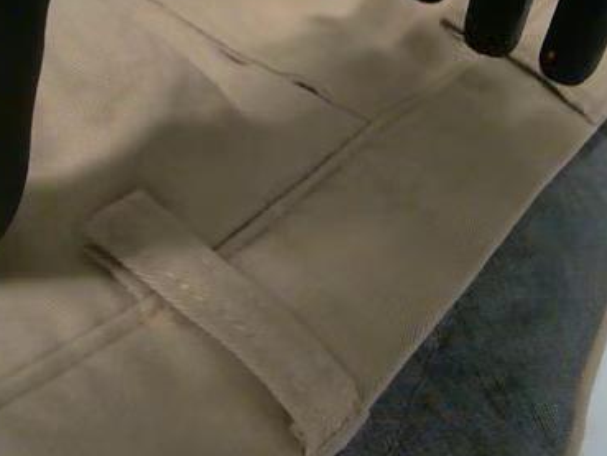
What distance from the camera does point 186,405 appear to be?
11.1 cm

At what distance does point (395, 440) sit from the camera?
0.12 meters

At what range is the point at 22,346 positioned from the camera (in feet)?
0.37

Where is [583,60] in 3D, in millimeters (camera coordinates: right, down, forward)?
(54, -33, 123)

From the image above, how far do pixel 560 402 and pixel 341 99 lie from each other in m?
0.09

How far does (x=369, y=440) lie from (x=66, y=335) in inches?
2.23

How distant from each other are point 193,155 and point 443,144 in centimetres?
6.6

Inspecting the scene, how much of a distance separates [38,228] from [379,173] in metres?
0.08

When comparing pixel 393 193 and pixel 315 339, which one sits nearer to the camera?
pixel 315 339

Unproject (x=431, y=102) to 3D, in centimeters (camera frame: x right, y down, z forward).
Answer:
(3.6, -3.5, 18.1)

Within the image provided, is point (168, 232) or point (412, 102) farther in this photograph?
point (412, 102)

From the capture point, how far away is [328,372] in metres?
0.12

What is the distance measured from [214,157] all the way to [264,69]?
4.0cm

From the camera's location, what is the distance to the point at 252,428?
110 millimetres

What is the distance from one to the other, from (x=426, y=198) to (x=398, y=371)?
0.155ft

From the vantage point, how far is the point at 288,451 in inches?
4.31

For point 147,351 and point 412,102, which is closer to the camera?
point 147,351

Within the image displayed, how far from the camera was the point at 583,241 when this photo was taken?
17.1 centimetres

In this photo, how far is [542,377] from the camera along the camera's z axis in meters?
0.14

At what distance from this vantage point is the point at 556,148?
18.1 centimetres

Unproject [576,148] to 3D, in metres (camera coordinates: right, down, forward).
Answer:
(0.081, -0.023, 0.188)
